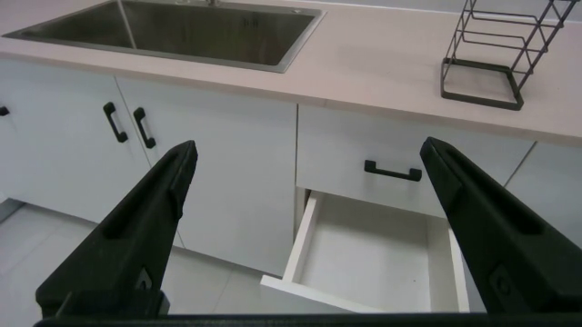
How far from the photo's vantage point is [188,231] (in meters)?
0.919

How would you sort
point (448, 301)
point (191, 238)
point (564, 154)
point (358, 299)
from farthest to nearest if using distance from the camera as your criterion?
point (191, 238), point (358, 299), point (448, 301), point (564, 154)

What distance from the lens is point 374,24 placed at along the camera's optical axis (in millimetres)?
792

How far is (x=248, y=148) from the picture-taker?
0.628 meters

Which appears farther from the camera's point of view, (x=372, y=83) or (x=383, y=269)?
(x=383, y=269)

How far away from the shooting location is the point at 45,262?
1.072 meters

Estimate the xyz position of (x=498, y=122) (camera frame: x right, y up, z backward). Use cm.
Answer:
(31.2, 7.0, -44.5)

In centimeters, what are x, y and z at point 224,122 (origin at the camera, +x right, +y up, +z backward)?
(-13.2, 9.4, -59.8)

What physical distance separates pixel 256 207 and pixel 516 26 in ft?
2.788

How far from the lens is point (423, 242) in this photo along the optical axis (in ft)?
2.510

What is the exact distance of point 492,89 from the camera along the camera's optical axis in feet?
1.683

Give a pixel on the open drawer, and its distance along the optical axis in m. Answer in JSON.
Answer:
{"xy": [365, 259], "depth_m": 0.731}

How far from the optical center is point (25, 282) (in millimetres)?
1030

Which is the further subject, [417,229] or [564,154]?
[417,229]

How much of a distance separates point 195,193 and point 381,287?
511 millimetres

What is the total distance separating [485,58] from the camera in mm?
636

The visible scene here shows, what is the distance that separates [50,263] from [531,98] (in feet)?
4.791

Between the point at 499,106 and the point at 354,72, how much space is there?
0.246 metres
